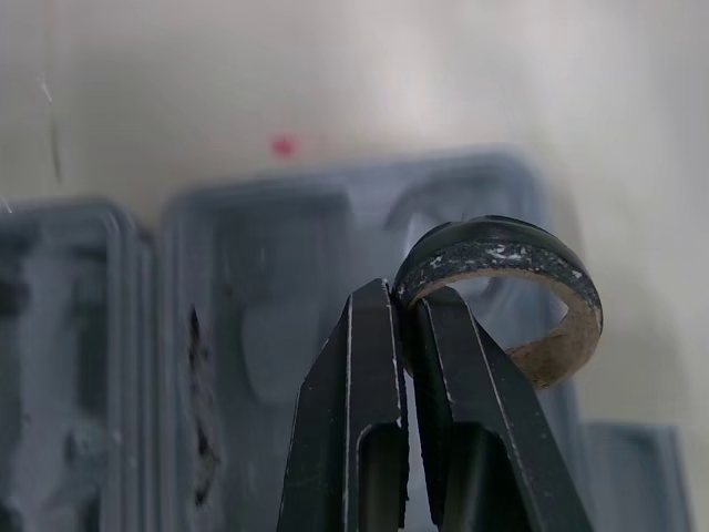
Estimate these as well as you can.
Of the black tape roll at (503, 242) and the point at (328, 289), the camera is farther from the point at (328, 289).
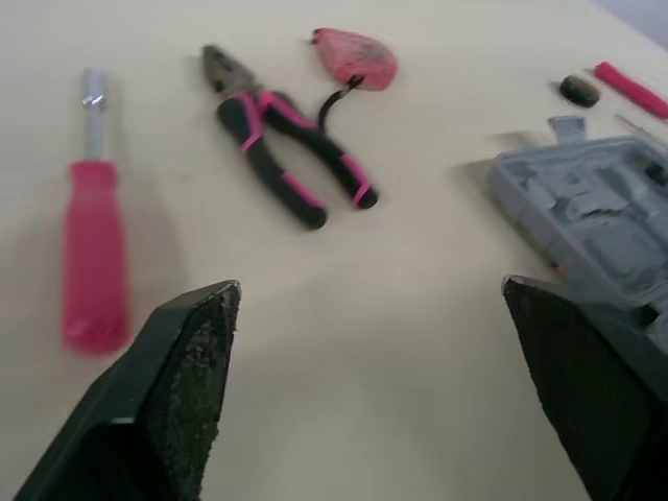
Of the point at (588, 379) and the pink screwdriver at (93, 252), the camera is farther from the pink screwdriver at (93, 252).
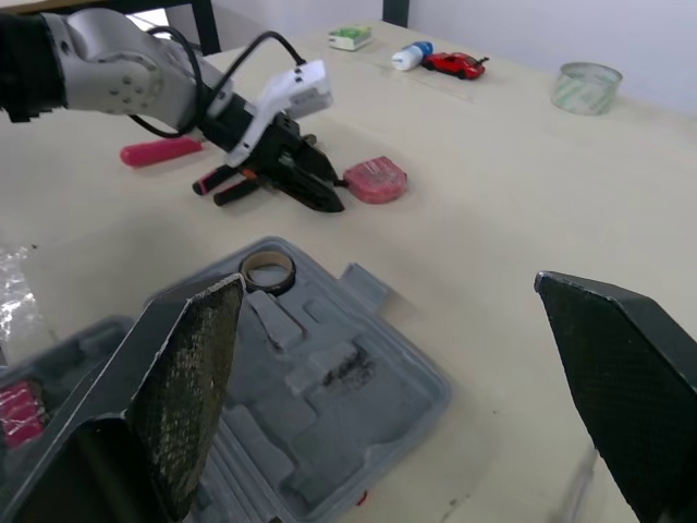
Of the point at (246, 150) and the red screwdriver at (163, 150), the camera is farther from the red screwdriver at (163, 150).
